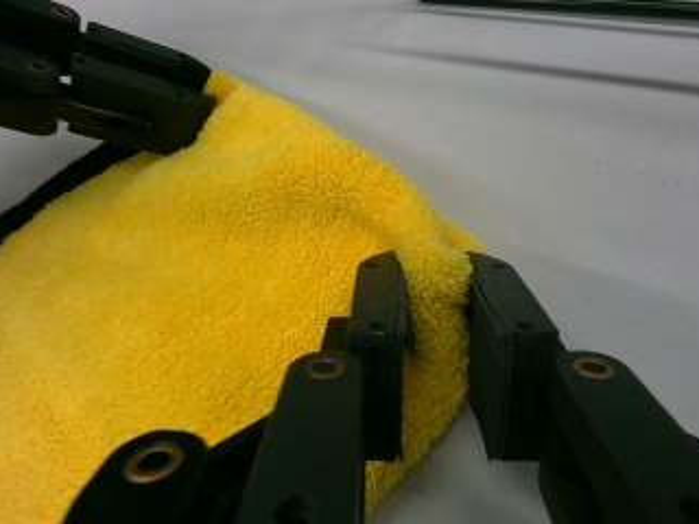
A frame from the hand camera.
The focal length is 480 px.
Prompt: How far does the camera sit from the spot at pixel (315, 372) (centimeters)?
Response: 6.9 centimeters.

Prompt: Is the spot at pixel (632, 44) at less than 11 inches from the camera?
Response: Yes.

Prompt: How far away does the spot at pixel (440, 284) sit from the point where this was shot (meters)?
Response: 0.090 meters.

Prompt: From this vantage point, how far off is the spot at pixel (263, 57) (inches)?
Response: 7.6 inches.

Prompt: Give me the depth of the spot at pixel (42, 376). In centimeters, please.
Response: 13.3 centimeters.

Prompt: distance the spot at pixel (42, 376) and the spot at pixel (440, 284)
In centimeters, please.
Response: 11.1 centimeters.

